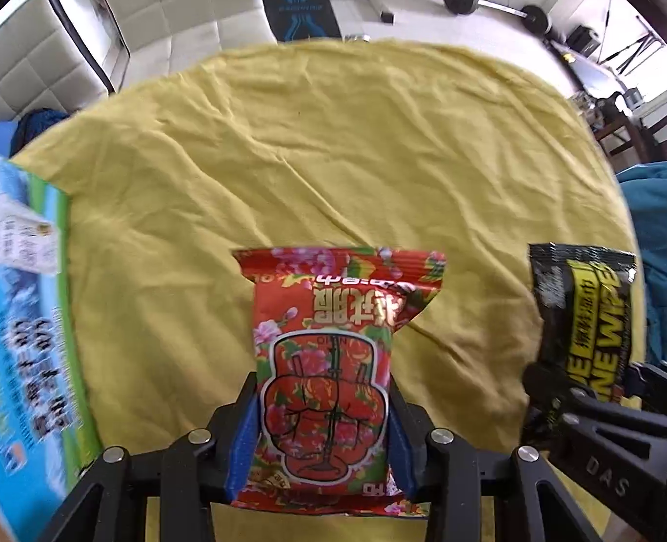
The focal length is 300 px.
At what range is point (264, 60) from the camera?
176 mm

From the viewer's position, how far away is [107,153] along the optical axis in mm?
146

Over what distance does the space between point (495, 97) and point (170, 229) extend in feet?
0.867

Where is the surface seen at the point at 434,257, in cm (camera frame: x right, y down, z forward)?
(3.3, -0.5, 9.5)

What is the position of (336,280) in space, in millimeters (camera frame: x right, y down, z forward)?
(1, 3, 94)

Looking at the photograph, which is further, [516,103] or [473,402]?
[516,103]

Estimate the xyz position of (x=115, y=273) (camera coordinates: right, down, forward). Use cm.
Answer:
(-12.9, -0.2, 14.4)

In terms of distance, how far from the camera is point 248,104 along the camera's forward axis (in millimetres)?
167

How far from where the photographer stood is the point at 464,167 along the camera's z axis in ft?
0.587

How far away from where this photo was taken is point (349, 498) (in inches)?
3.17

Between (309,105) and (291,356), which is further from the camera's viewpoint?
(309,105)

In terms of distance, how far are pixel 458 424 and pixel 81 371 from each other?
24.3 centimetres

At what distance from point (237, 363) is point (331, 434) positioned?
0.083 metres

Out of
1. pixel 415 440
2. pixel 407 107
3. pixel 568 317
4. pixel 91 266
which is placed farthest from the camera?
pixel 407 107

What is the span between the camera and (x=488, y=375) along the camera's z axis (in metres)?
0.159

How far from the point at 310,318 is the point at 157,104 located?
0.182 meters

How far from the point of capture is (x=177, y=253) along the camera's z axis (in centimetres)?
15.1

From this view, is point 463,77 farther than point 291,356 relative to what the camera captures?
Yes

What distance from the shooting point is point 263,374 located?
0.089 m

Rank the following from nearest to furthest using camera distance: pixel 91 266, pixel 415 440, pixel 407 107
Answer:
pixel 415 440 → pixel 91 266 → pixel 407 107

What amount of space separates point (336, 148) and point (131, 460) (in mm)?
179

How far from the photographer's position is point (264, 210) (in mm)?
160

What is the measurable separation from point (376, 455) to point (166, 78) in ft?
0.847
